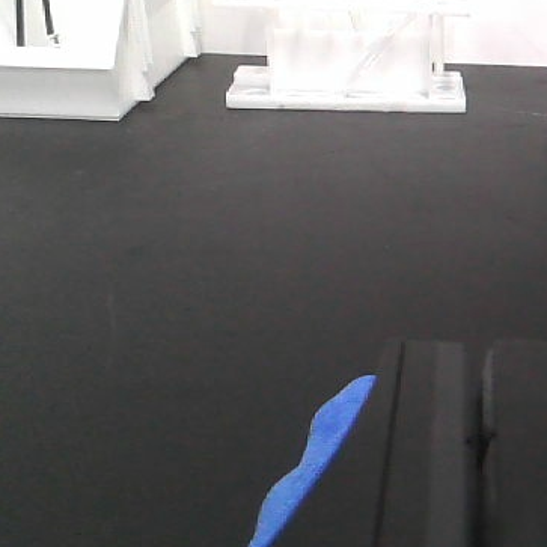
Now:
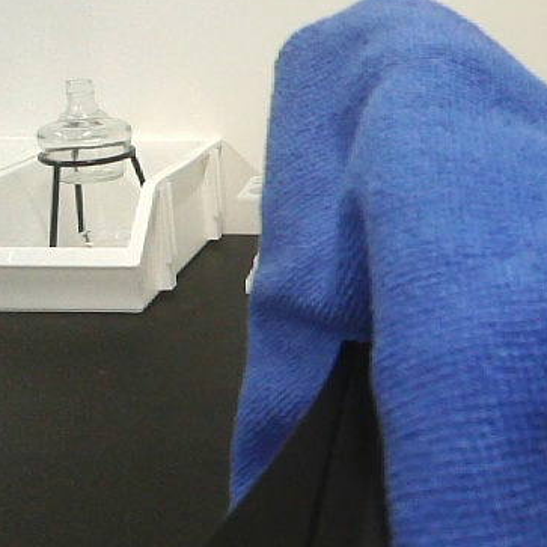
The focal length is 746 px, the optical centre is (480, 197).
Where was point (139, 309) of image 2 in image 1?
[116, 118]
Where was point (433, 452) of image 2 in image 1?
out of view
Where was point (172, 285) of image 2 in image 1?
[150, 96]
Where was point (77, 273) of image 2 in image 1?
[48, 75]
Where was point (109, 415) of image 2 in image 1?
[89, 208]
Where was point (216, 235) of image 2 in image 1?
[194, 53]
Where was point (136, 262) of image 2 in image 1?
[110, 66]
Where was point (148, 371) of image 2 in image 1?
[128, 172]
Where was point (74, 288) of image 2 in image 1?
[46, 92]
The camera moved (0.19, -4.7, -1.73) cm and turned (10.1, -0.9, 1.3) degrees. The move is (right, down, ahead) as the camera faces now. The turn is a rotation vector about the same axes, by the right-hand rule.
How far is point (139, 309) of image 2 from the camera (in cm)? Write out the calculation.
Match in image 1: (116, 118)
Lens distortion: small
Corrected for the turn = (116, 118) rotated by (-10.1, 0.9, -1.3) degrees = (131, 258)
Parallax in y = 258 - 309 = -51 px
Pixels from centre = 258 - 197 = 61 px
Depth = (focal length · move down - pixels from centre · move ahead) / parallax = (746 · (-4.7) - 61 · (-1.73)) / (-51) = (-3506.2 - (-105.53)) / (-51) = -3400.67 / (-51) = 66.7 cm
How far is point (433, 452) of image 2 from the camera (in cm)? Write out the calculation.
Match in image 1: out of view, so can't triangulate
Depth by eye ≈ 7.7 cm
